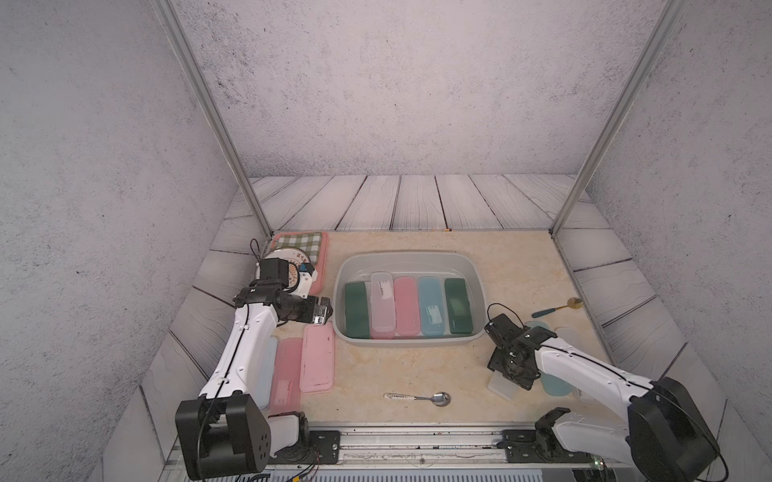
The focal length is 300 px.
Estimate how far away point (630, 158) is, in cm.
87.7
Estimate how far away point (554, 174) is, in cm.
107.5
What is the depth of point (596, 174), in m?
1.020
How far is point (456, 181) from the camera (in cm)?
109.9
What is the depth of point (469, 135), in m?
0.970
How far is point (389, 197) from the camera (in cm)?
114.7
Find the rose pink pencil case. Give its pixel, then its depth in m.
(286, 390), 0.824 m
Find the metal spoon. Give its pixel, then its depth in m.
(443, 399), 0.796 m
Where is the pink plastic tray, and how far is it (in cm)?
(319, 268), 111.0 cm
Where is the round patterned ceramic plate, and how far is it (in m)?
(293, 256), 1.121 m
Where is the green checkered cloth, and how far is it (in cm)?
(309, 242), 118.5 cm
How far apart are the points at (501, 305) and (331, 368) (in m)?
0.497
